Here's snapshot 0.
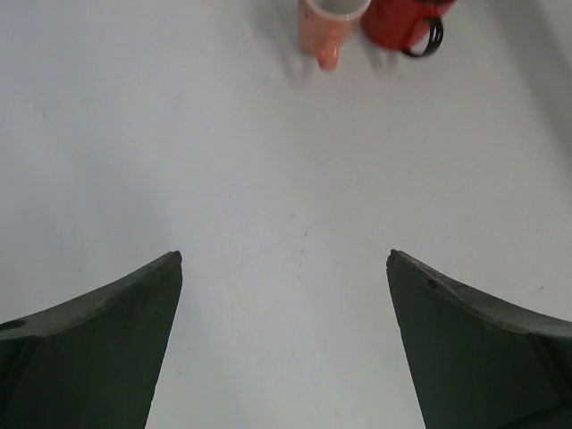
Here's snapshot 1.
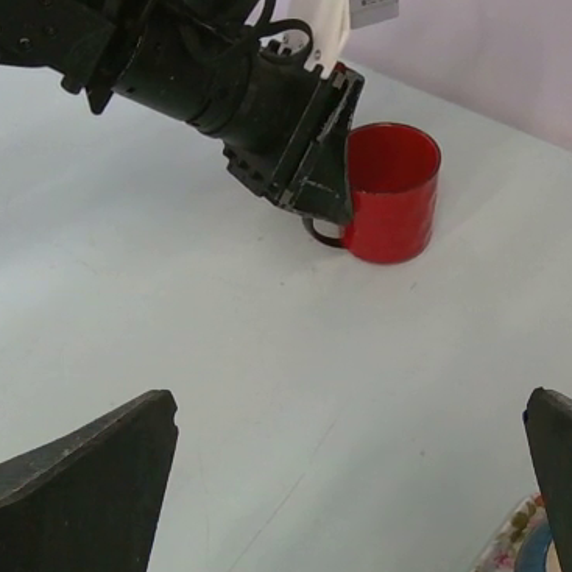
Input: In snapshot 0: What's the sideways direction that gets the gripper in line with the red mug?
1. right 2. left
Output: 1
